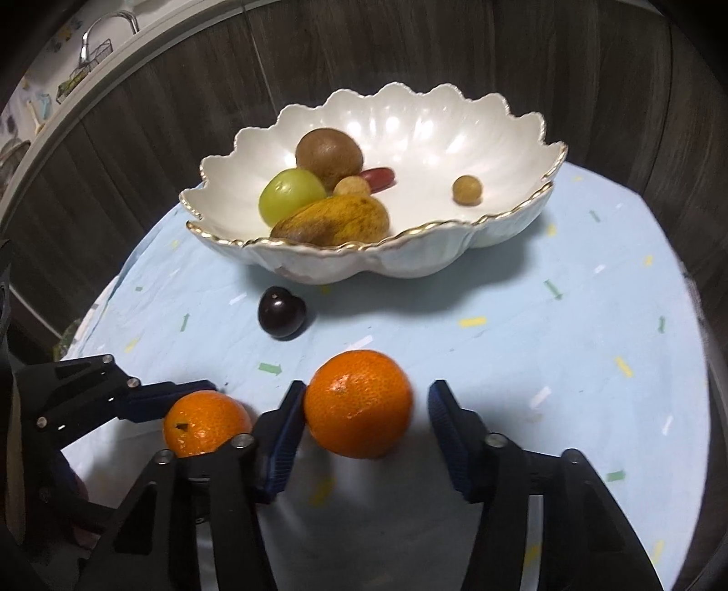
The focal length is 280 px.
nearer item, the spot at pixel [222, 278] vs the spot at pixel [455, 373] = spot at pixel [455, 373]
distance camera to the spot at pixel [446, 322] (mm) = 145
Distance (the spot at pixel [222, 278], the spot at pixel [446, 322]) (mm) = 164
